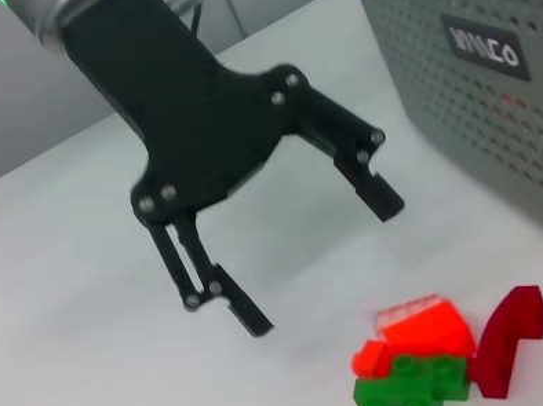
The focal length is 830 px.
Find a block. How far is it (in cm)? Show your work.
Position in the image: (518, 319)
Edge pixels: (479, 387), (539, 290)
Size in pixels = √((539 − 479)² + (387 − 290)²) = 114 px
True size ≈ 4.8 cm
Depth = focal length × true size ÷ size in pixels = 830 × 4.8 ÷ 114 = 34.9 cm
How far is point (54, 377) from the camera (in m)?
0.46
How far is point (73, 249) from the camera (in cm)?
56.9
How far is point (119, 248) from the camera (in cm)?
54.4
